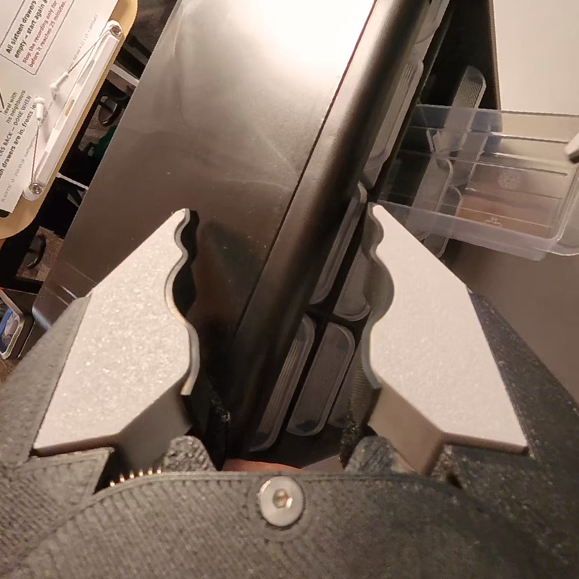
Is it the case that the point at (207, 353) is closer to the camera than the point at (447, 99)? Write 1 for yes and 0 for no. 1
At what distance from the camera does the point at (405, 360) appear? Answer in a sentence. In this image, the depth of the point at (405, 360) is roughly 7.8 cm.
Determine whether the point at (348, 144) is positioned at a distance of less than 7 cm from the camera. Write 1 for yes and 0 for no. 0
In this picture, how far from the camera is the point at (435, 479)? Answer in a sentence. The camera depth at the point at (435, 479) is 6.8 cm.
